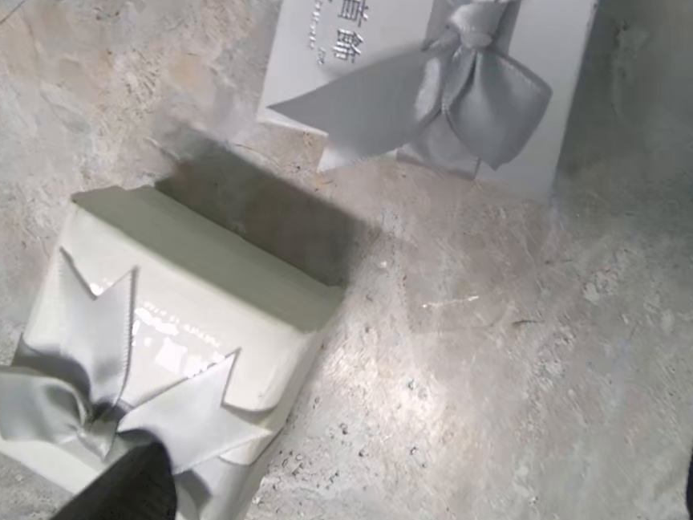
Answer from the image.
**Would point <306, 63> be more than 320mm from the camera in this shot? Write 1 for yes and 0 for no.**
0

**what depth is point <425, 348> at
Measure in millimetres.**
Roughly 176mm.

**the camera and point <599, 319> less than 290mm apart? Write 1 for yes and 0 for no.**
1

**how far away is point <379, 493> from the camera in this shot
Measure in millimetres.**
Roughly 192mm from the viewpoint.

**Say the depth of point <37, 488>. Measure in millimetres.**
Roughly 222mm from the viewpoint.

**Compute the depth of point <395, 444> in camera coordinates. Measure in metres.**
Close to 0.186m.

